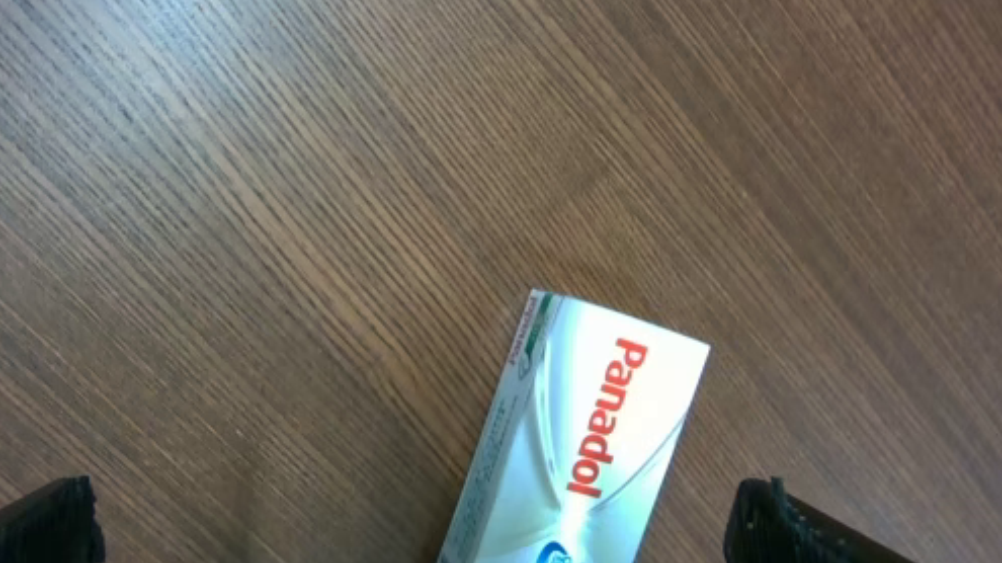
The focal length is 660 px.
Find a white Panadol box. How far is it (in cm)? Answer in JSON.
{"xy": [602, 373], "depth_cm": 19.0}
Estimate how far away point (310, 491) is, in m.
0.20
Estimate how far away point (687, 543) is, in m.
0.23
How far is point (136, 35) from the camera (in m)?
0.18
